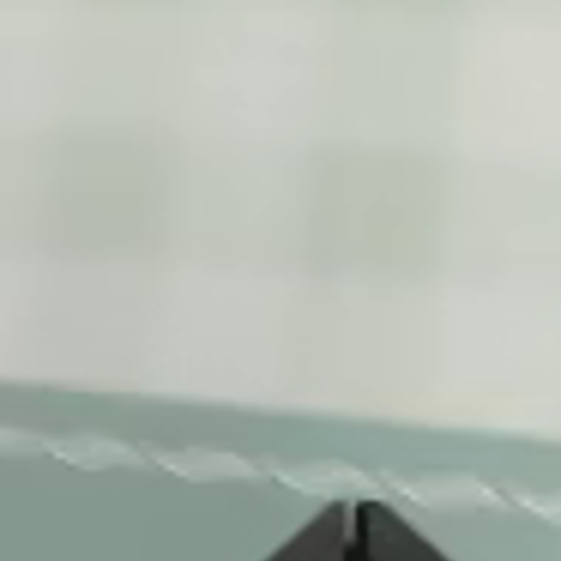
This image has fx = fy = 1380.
What's the depth to the surface at <105, 485> in centimetres? Round it. Format: JSON
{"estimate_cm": 41}
depth of the surface at <147, 443>
(Unit: centimetres) Round it. Format: JSON
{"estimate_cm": 40}
Which is farther from the spot the photo was taken from, the surface at <135, 147> or the surface at <334, 545>? Format: JSON
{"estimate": "surface at <135, 147>"}
From where this photo was taken, how far away is the surface at <27, 401> in centimetres? Round it. Format: JSON
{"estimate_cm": 41}
Tell me how far into the scene the surface at <310, 147> sits, measured from the camera. (Unit: centimetres) Round it. Format: JSON
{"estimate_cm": 38}
Camera-to-surface at <165, 135> range in centimetres? Round it. Format: JSON
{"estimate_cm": 39}
Report the point-to-point distance between the surface at <105, 485> and the surface at <310, 147>. (Unit: centimetres) Round it. Format: JSON
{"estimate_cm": 12}
